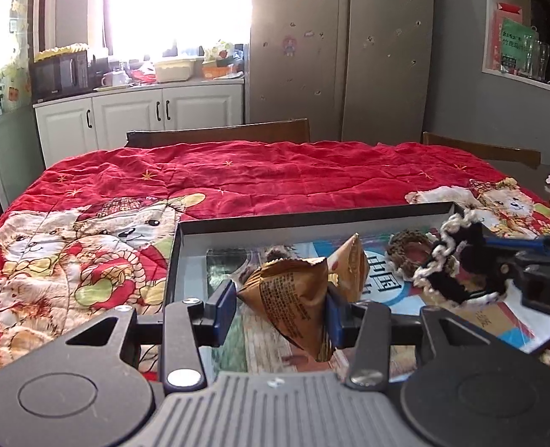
the black tray at [323, 218] z-depth	31 centimetres
distance between the red quilted bear-print cloth at [239, 180] and the fridge at [344, 41]	113 centimetres
the brown pyramid-shaped snack packet at [289, 294] or point [71, 73] in front	the brown pyramid-shaped snack packet at [289, 294]
